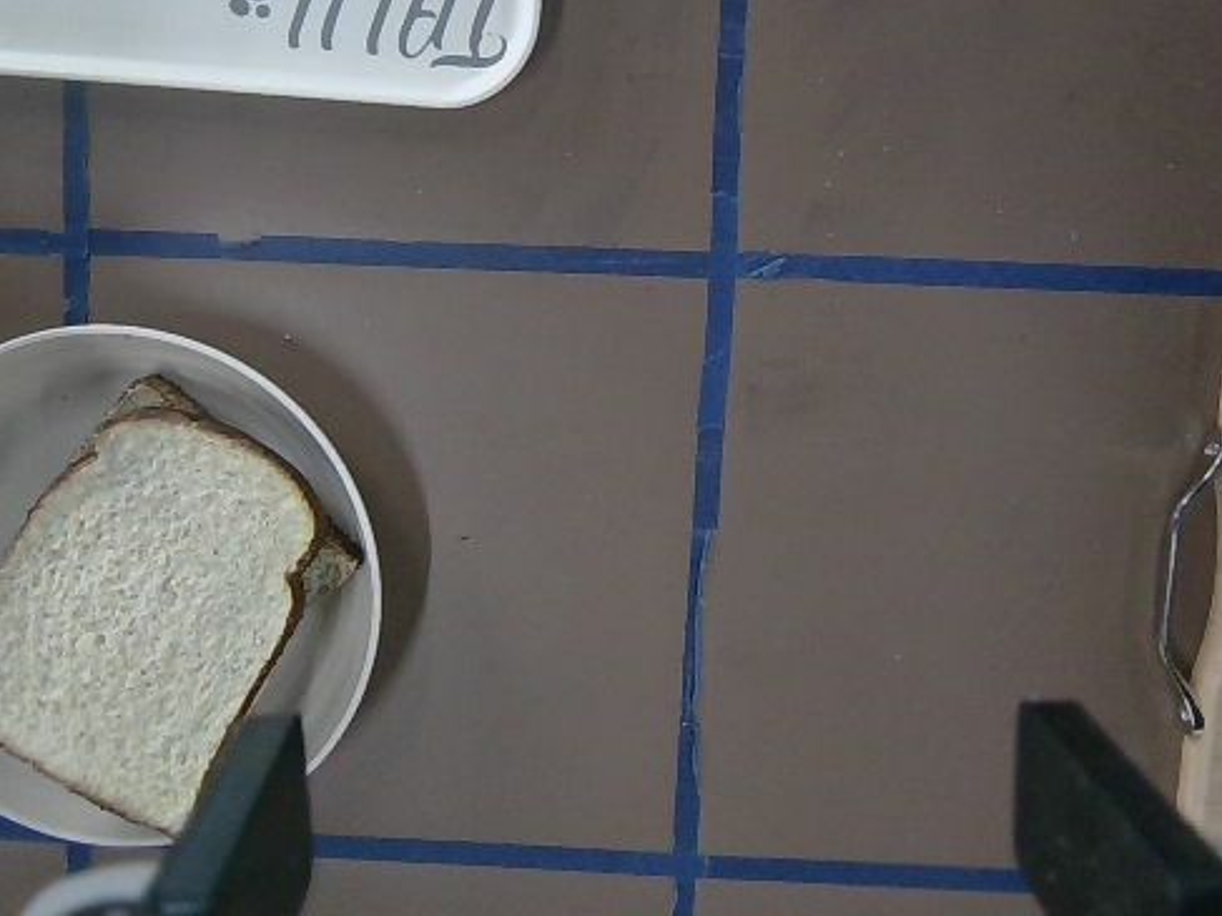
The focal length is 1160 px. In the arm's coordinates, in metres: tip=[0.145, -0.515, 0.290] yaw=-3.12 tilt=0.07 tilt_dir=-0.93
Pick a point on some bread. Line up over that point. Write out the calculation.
Bread: pixel (129, 626)
Spot straight below the gripper: (631, 434)
Gap right in the image ≈ -0.190 m
Gap up in the image ≈ -0.068 m
Image right, in the arm's axes = (cos(yaw), sin(yaw)) = (cos(-3.12), sin(-3.12)) = (-1.000, -0.022)
Image up, in the arm's axes = (-sin(yaw), cos(yaw)) = (0.022, -1.000)
Move = gap right · image right + gap up · image up = -0.190 · (-1.000, -0.022) + (-0.068) · (0.022, -1.000) = (0.189, 0.072) m
Target = tip + move = (0.145, -0.515) + (0.189, 0.072) = (0.334, -0.443) m
Length of the move = √(0.189² + 0.072²) = 0.202 m
Lined up to begin with (within 0.02 m)? 0.202 ≥ 0.02, so no
